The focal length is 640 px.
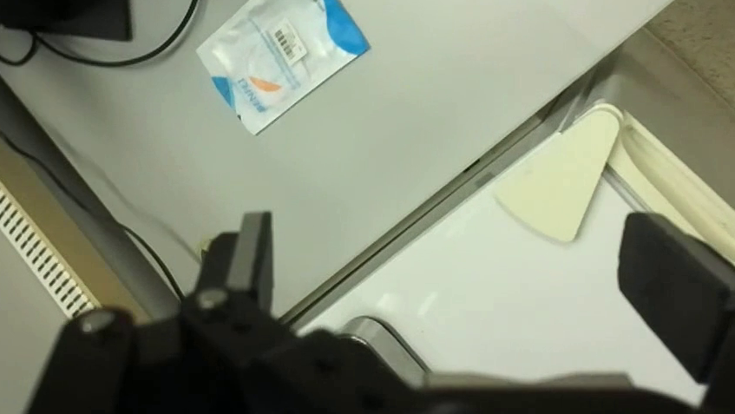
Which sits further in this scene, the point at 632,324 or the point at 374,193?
the point at 374,193

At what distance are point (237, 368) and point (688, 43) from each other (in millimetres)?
1395

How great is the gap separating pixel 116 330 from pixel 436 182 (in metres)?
0.641

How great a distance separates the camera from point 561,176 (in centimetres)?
51.9

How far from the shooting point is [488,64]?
0.671 metres

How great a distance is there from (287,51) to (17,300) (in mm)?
475

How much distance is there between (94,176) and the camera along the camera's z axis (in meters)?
0.961

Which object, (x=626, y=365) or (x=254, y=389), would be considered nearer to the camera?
(x=254, y=389)

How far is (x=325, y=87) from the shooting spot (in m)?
0.759

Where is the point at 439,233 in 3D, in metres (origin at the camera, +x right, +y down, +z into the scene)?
(0.065, 0.024, 0.591)

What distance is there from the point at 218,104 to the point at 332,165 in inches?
7.21

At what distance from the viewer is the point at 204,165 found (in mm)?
869

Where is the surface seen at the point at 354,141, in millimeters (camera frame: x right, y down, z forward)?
(-16, -80, 762)

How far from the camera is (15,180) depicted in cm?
87.6

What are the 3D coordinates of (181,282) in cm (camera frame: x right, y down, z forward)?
(-27.9, 11.3, 94.8)

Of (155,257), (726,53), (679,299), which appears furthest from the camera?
(726,53)

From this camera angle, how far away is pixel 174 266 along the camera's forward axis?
94.2 centimetres

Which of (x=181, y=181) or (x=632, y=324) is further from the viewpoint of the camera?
(x=181, y=181)

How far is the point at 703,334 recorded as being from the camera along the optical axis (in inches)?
5.36

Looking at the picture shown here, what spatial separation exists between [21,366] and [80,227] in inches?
9.16

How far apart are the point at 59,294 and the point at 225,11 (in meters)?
0.442

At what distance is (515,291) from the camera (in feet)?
1.883

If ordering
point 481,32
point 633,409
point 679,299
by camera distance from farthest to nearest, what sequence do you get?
1. point 481,32
2. point 679,299
3. point 633,409
